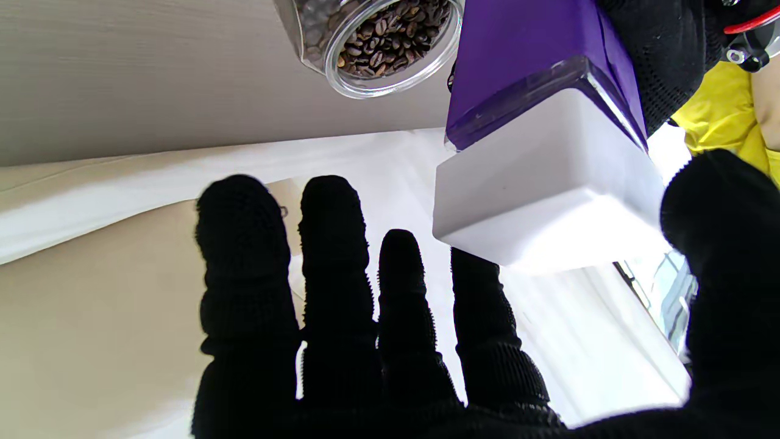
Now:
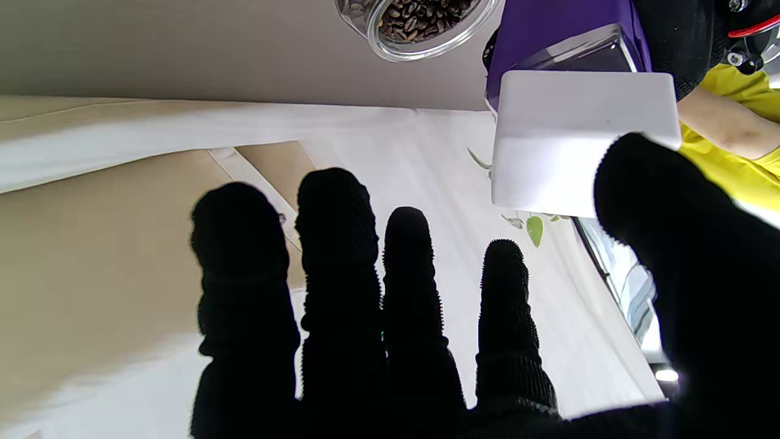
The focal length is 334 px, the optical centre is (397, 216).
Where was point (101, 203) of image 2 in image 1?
[92, 265]
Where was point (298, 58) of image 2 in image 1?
[282, 97]
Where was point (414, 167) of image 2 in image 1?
[414, 190]
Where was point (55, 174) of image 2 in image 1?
[45, 241]
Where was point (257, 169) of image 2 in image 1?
hidden
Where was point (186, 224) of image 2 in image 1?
[178, 277]
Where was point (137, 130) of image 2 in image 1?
[126, 187]
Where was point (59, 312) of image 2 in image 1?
[51, 384]
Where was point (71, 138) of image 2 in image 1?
[60, 203]
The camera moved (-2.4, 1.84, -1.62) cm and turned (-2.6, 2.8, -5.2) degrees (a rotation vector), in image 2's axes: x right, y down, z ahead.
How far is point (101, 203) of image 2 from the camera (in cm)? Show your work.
Same point in image 1: (92, 265)
Lens distortion: small
With the camera's turn undone = (92, 265) rotated by (2.6, -2.8, 5.2) degrees = (59, 222)
Disparity in x = 59 - 101 = -42 px
Pixels from centre = 59 - 397 = -338 px
Depth = (focal length * move right - pixels from centre * move ahead) / disparity = (334 * (-2.4) - (-338) * (-1.62)) / (-42) = (-801.6 - 547.56) / (-42) = -1349.16 / (-42) = 32.1 cm
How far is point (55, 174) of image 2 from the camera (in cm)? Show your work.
Same point in image 1: (45, 241)
Lens distortion: small
With the camera's turn undone = (45, 241) rotated by (2.6, -2.8, 5.2) degrees = (9, 192)
Disparity in x = 9 - 55 = -46 px
Pixels from centre = 9 - 397 = -388 px
Depth = (focal length * move right - pixels from centre * move ahead) / disparity = (334 * (-2.4) - (-388) * (-1.62)) / (-46) = (-801.6 - 628.56) / (-46) = -1430.16 / (-46) = 31.1 cm
